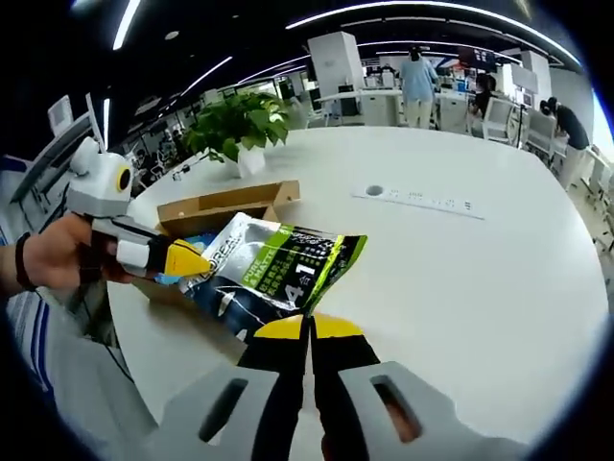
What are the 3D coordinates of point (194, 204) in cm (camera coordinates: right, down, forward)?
(-30.2, -6.1, 47.6)

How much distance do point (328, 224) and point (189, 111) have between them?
6.63 meters

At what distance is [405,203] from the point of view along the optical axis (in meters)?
0.37

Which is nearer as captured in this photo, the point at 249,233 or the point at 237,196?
the point at 249,233

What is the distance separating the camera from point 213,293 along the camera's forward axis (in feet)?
0.54

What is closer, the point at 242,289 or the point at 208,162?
the point at 242,289

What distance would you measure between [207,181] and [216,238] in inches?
26.71

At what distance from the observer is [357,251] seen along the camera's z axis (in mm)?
154

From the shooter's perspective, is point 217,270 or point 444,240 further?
point 444,240

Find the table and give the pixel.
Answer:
[479,279]

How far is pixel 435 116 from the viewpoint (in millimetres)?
1988

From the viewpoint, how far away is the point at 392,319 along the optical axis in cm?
21.0

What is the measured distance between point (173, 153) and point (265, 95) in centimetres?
561.0

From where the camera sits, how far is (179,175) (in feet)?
3.25

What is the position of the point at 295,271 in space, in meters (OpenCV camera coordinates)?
(-0.011, 0.036, 0.163)

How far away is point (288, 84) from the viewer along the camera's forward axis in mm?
4916

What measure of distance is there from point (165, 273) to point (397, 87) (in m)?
5.36

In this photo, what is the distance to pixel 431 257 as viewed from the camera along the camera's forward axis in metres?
0.26
